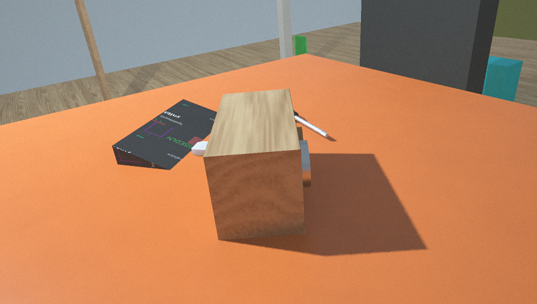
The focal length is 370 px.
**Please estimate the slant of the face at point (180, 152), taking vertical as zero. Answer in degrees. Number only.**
71

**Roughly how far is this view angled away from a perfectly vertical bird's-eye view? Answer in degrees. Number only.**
63

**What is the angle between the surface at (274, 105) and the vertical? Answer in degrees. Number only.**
90

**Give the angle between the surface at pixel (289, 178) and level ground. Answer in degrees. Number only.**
90

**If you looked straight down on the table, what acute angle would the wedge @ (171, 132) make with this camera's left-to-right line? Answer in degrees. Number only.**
71

